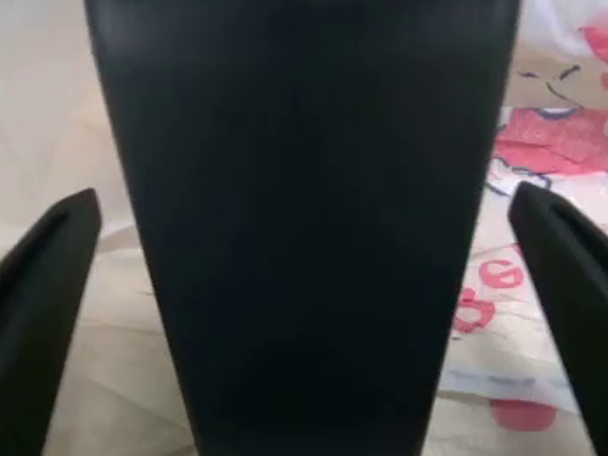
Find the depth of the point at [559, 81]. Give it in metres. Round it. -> 0.21 m.
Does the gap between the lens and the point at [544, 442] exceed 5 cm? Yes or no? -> Yes.
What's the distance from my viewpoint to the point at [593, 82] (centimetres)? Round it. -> 20 cm.
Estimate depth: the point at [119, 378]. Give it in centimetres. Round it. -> 13 cm.
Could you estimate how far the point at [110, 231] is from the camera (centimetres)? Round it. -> 16 cm.
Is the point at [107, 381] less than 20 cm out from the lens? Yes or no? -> Yes.
